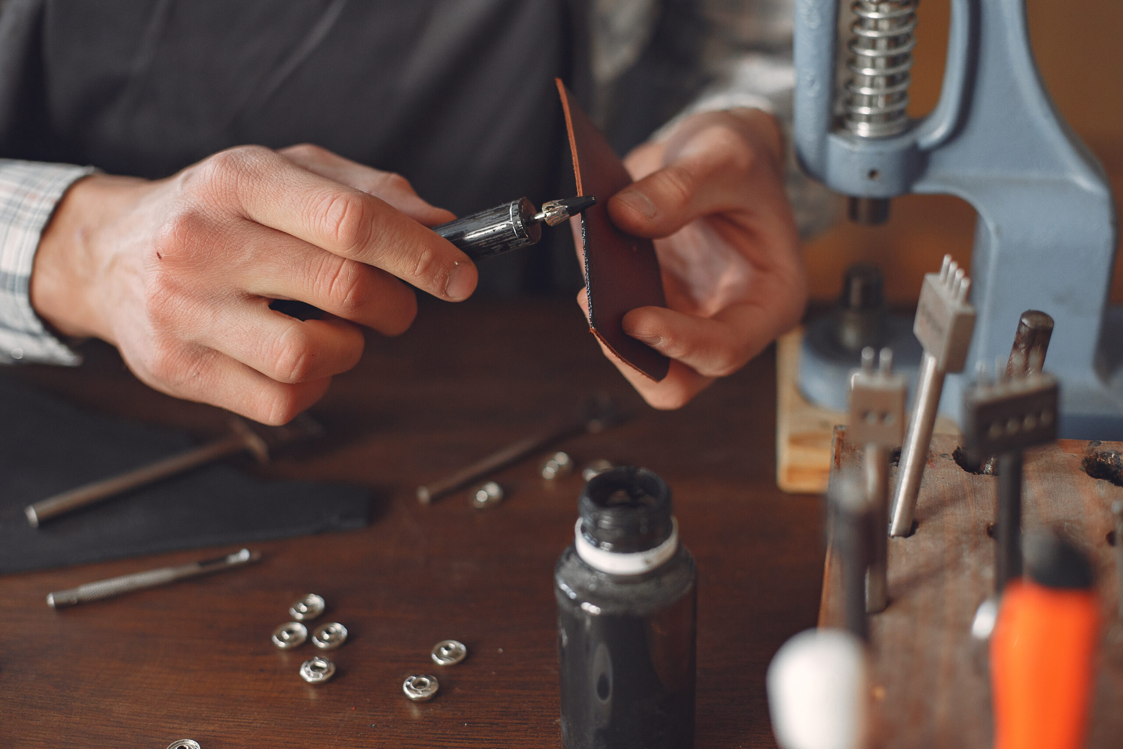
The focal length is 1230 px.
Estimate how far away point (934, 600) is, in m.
0.32
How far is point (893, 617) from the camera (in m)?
0.32
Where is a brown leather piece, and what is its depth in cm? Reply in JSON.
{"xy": [611, 247], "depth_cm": 40.5}
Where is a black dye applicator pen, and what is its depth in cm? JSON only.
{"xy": [509, 226], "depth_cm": 38.7}
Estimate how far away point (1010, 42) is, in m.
0.43
